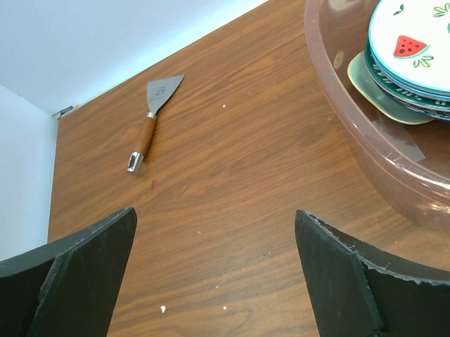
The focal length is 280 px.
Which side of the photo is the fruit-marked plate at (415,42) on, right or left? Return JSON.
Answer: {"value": "right"}
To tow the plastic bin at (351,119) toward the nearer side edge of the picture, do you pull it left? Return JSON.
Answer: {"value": "no"}
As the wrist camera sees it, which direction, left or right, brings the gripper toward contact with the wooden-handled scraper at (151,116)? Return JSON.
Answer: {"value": "left"}
